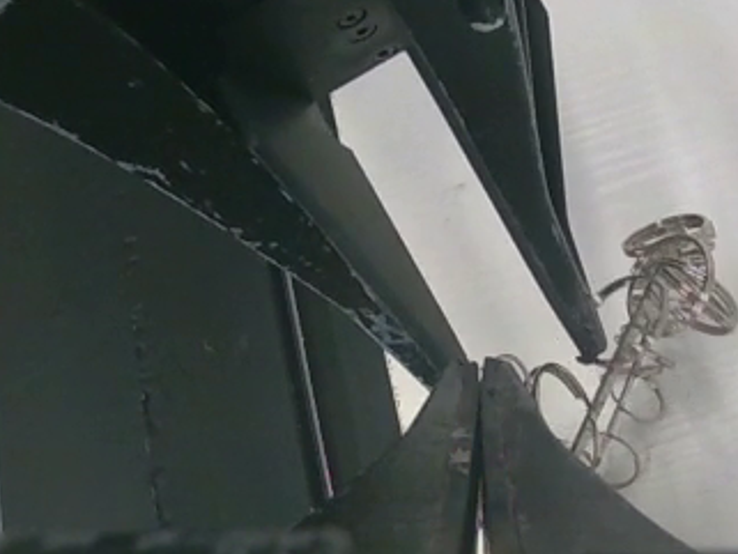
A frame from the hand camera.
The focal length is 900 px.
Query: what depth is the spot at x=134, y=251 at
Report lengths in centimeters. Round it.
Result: 39
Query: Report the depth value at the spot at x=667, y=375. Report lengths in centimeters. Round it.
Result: 31
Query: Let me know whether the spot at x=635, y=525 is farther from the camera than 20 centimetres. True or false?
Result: false
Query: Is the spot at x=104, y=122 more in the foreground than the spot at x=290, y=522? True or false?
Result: true
